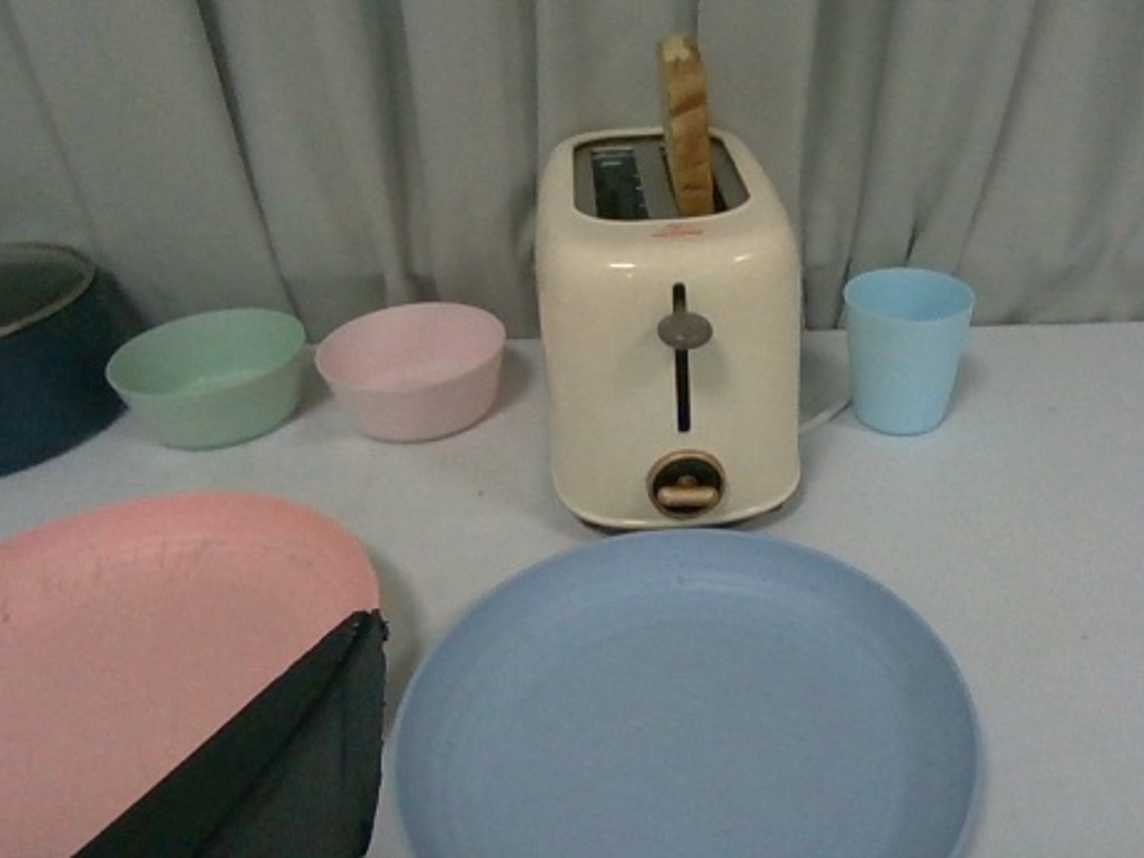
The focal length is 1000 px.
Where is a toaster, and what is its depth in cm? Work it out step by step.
Pixel: (671, 313)
Opposite edges: (541, 332), (798, 321)
Size in the image = √((798 − 541)² + (332 − 321)²) = 257 px
Physical size ≈ 12.5 cm
Distance = focal length × physical size ÷ size in the image = 1000 × 12.5 ÷ 257 = 48.6 cm
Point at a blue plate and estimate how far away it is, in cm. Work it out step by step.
Pixel: (686, 754)
Opposite edges: (397, 754), (978, 754)
Size in the image = 978 − 397 = 581 px
Physical size ≈ 22.1 cm
Distance = focal length × physical size ÷ size in the image = 1000 × 22.1 ÷ 581 = 38.0 cm
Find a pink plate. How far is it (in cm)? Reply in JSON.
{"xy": [61, 667], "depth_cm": 44.8}
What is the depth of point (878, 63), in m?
0.61
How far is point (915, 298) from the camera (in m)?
0.63
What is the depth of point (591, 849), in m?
0.36
